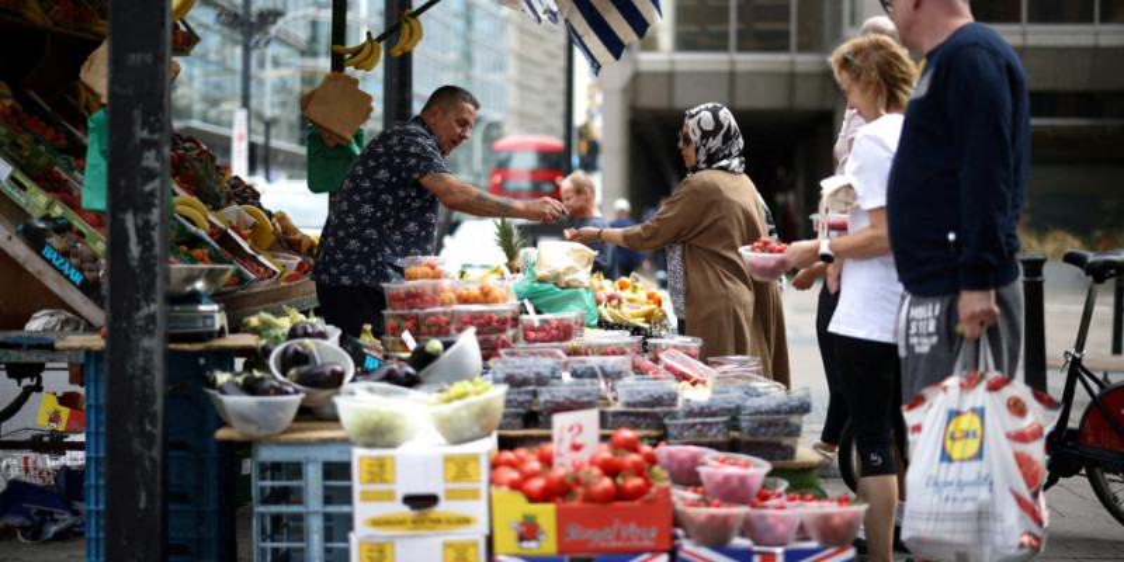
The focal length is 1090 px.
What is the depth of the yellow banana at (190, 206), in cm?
600.4
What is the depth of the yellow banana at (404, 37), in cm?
754.5
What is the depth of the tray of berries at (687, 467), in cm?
375.6
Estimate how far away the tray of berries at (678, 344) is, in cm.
529.3
